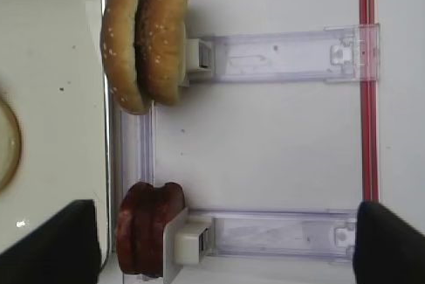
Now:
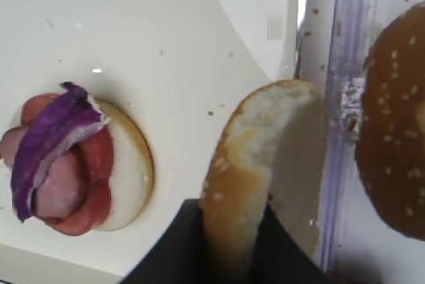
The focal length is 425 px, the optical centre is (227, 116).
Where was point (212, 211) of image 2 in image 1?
moved
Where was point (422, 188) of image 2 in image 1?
[145, 51]
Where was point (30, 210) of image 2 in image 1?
out of view
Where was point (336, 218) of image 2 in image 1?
[150, 154]
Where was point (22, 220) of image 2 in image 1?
out of view
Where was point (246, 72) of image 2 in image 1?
[84, 57]
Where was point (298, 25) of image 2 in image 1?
hidden
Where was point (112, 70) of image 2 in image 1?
out of view
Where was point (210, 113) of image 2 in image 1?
[61, 89]
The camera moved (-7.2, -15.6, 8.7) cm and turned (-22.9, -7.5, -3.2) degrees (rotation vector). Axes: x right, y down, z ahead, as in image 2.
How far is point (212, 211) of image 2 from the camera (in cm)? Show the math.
In image 1: it moved, so can't triangulate
Depth by eye ≈ 9.0 cm
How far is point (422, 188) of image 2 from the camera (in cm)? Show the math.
In image 1: (145, 51)
Lens distortion: small
Without the rotation = (145, 51) rotated by (22.9, 7.5, 3.2) degrees = (203, -146)
Shift in y = -146 − 188 = -334 px
Pixels from centre = -146 − 116 = -262 px
Depth = (focal length × move down − pixels from centre × move ahead) / shift = (425 × (-15.6) − (-262) × 8.7) / (-334) = (-6630 − (-2279.4)) / (-334) = -4350.6 / (-334) = 13.0 cm
